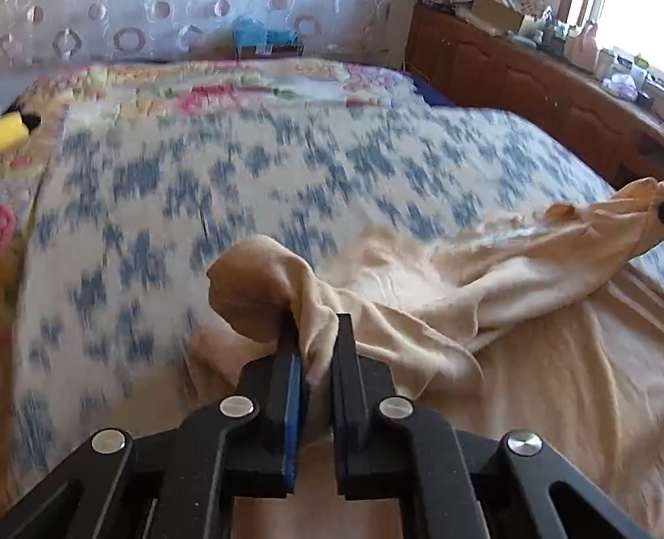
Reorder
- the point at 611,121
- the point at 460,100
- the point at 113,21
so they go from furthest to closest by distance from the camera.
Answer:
the point at 460,100 → the point at 113,21 → the point at 611,121

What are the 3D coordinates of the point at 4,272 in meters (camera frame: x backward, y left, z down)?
(-0.486, 0.491, 0.018)

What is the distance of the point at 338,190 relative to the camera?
36.6 cm

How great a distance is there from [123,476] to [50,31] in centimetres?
224.1

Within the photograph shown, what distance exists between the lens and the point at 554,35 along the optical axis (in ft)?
5.288

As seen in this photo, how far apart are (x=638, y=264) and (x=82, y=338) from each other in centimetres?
51.9

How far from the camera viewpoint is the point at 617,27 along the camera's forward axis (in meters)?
1.433

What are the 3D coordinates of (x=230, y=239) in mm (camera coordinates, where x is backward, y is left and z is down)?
(-297, 74, -21)

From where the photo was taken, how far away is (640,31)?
4.350 feet

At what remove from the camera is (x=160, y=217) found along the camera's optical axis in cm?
30.1

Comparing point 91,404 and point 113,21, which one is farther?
point 113,21

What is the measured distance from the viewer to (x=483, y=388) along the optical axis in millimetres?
233

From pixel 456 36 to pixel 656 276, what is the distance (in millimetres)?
1941

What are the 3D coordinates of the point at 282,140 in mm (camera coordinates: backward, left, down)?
(-415, 51, -133)

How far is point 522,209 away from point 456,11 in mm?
1994

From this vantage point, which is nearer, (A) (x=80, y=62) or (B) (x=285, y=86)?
(B) (x=285, y=86)

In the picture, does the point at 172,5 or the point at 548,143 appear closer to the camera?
the point at 548,143

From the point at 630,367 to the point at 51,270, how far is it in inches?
17.48

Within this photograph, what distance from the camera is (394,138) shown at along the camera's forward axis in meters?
0.463

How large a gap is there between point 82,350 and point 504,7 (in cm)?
215.3

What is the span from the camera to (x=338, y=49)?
82.46 inches

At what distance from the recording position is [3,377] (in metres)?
0.394

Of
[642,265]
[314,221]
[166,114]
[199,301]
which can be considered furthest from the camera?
[166,114]
